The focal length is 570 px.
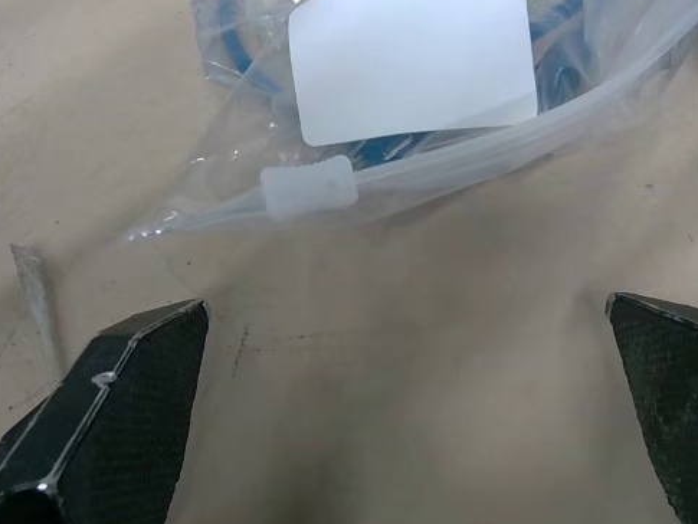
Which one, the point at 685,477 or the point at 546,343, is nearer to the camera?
the point at 685,477

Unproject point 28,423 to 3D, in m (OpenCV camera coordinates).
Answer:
(-0.036, 0.018, 0.063)

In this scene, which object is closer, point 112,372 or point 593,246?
point 112,372

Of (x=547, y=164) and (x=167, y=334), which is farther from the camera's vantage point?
(x=547, y=164)

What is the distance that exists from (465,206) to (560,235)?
20 mm

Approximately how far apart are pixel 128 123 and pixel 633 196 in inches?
5.02

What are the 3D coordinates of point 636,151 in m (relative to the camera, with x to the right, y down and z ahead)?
(0.066, -0.025, 0.129)

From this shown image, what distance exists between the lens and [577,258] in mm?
114

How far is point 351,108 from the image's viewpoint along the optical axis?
12.4cm

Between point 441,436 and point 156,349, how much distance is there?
0.049 metres

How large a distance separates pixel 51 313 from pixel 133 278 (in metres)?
0.018

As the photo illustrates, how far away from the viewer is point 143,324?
0.081 m

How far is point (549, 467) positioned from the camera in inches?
3.60

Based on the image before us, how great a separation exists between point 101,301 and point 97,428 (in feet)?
0.197

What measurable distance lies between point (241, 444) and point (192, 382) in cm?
1.8

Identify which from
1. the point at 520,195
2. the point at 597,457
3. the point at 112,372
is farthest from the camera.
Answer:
the point at 520,195

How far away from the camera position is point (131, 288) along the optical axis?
0.120 metres

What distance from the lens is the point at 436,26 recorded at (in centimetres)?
11.8

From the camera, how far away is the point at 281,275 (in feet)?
0.387

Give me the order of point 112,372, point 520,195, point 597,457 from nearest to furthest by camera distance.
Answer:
point 112,372 → point 597,457 → point 520,195

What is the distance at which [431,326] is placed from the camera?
108 millimetres

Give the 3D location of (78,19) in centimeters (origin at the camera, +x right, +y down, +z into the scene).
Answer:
(-9.2, -8.2, 19.0)

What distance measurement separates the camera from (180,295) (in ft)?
0.388
